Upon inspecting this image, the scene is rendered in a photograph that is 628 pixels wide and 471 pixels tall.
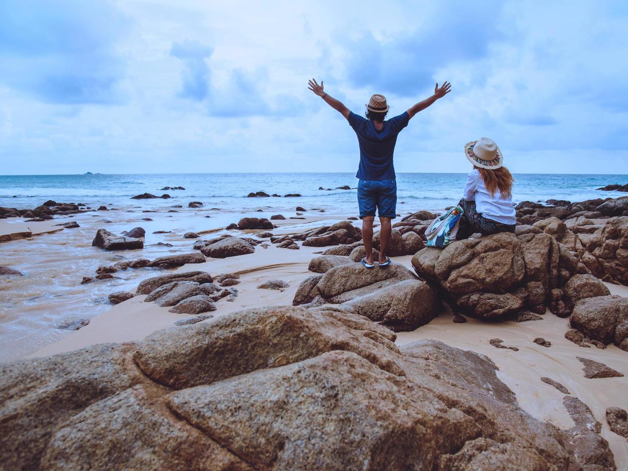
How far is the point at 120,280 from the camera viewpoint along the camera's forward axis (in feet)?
27.2

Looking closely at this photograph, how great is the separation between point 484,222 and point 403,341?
2.23 m

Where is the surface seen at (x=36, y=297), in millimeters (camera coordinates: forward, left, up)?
(6987, 4617, -1035)

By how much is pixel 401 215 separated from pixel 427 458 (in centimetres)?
2150

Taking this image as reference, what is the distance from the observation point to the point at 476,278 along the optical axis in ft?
17.7

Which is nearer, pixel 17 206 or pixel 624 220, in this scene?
pixel 624 220

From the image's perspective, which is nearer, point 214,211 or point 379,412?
point 379,412

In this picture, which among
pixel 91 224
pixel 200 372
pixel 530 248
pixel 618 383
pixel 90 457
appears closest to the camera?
pixel 90 457

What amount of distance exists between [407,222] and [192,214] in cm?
1289

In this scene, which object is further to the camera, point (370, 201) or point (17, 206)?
point (17, 206)

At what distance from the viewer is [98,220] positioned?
1970 cm

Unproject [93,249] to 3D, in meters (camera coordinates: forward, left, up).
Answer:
(11.84, 6.23, -0.39)

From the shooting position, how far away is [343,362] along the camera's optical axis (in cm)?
210

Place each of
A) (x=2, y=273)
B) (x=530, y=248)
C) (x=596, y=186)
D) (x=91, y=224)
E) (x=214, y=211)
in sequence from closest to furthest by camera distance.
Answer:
(x=530, y=248)
(x=2, y=273)
(x=91, y=224)
(x=214, y=211)
(x=596, y=186)

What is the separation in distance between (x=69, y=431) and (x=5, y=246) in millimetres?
13038

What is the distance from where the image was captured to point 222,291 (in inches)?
277

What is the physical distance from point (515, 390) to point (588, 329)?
1.85 meters

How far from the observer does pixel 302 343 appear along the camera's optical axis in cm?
232

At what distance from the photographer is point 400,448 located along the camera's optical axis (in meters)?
1.79

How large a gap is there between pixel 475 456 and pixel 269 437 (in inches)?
38.5

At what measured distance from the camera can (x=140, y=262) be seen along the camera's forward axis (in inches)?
375

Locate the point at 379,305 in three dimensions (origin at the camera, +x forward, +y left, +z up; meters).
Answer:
(5.28, -0.85, -0.90)

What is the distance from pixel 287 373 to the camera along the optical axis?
2.04 m
